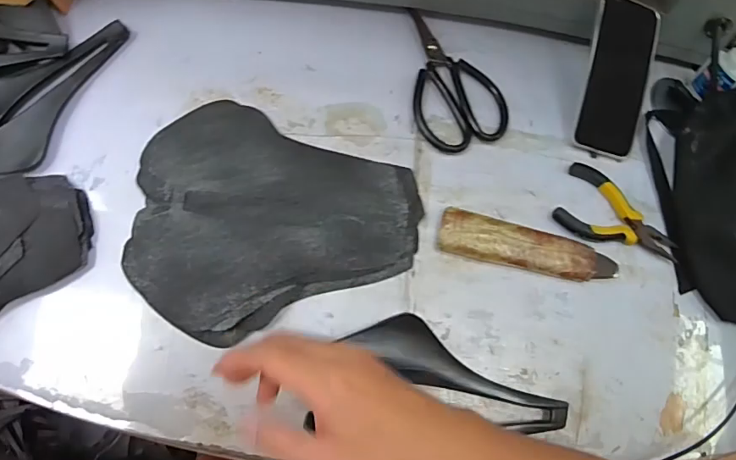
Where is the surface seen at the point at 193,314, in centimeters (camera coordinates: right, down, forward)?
(-14.9, 7.6, 43.3)

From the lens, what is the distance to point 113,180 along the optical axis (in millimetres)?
461

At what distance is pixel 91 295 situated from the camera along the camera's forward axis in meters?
0.429

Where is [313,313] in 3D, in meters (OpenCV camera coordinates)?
(-0.046, 0.073, 0.452)

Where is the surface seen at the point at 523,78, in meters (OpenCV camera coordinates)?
(0.176, -0.157, 0.538)

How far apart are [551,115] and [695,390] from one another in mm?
344

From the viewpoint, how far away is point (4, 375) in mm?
402

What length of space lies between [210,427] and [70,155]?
30.5cm

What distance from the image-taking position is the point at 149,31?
0.508 metres

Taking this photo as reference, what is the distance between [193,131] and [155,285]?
15.7cm

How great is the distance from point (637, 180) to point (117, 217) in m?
0.538

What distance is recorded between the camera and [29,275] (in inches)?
16.24

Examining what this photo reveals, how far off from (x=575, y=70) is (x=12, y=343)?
66.9 cm

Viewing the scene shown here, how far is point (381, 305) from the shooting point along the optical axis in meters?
0.460

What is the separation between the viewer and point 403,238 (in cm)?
47.0

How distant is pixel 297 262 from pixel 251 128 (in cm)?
14.2

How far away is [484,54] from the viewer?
53.5 cm

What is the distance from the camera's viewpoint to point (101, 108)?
1.586 feet
